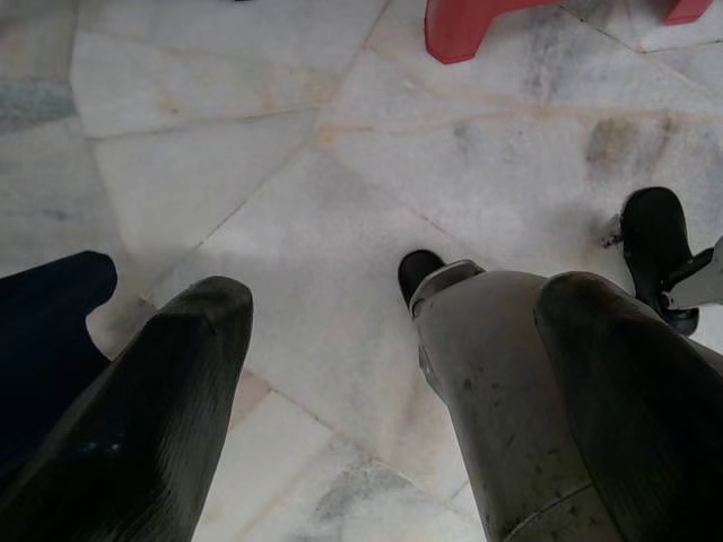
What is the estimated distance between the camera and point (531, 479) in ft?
0.31

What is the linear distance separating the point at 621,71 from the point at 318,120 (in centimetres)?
39.1

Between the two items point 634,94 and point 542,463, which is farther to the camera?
point 634,94

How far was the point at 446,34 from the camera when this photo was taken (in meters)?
0.53

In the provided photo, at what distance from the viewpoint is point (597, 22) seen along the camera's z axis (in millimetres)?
576

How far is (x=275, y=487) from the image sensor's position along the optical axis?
2.102 feet

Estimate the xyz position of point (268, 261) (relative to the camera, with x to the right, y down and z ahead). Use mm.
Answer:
(-136, -12, 622)

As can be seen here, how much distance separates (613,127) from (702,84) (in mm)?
116

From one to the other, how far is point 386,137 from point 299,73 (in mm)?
142

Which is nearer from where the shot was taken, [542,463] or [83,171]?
[542,463]

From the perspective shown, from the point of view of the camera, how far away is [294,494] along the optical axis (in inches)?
25.16

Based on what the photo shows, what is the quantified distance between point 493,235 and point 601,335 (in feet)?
1.77

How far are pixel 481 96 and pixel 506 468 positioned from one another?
566 mm

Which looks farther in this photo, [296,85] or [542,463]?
[296,85]

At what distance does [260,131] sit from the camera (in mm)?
612

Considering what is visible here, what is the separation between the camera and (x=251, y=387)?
0.63 metres

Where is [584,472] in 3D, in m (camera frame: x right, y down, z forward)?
(0.041, 0.038, 0.086)

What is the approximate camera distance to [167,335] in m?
0.07

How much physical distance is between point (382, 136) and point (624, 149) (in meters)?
0.31

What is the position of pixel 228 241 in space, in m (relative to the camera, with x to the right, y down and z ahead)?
(-0.190, -0.040, 0.625)

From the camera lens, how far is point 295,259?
61.9 cm
